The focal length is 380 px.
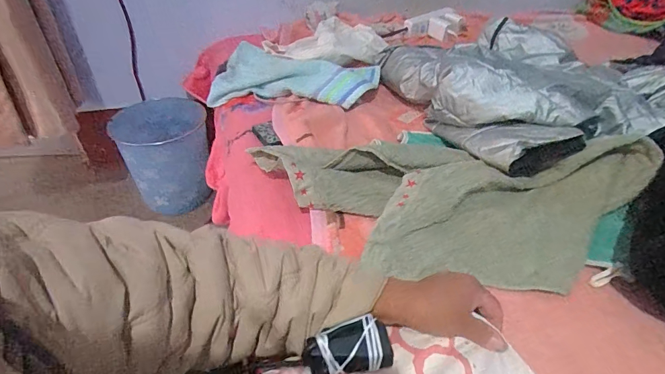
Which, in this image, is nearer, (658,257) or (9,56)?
(658,257)

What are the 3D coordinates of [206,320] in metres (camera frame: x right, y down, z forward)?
(-0.092, 0.098, 0.282)

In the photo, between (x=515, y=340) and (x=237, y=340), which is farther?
(x=515, y=340)

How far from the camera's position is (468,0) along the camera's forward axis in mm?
1463

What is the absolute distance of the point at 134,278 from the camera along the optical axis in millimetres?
242

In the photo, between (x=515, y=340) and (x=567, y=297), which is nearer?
(x=515, y=340)

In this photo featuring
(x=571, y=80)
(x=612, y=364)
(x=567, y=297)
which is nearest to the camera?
(x=612, y=364)

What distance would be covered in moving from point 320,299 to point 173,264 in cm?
12.1

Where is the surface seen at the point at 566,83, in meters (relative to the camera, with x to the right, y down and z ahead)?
(0.363, -0.161, 0.599)

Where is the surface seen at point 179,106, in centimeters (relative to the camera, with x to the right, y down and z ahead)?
(-43.8, -23.1, 109.2)

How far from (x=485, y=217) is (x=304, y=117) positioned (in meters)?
0.371

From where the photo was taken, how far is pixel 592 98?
61.4 centimetres

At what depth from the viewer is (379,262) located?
1.533 ft

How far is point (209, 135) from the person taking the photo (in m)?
0.968

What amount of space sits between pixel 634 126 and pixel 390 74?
0.437 meters

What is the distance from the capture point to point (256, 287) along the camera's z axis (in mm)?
315

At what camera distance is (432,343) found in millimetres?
368

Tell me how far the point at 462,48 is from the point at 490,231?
1.138ft

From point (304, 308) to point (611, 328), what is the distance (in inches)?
13.39

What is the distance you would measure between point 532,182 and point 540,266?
0.147 meters

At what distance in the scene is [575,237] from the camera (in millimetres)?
496

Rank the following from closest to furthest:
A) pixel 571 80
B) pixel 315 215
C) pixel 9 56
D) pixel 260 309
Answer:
pixel 260 309
pixel 315 215
pixel 571 80
pixel 9 56

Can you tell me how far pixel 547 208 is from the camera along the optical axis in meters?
0.532
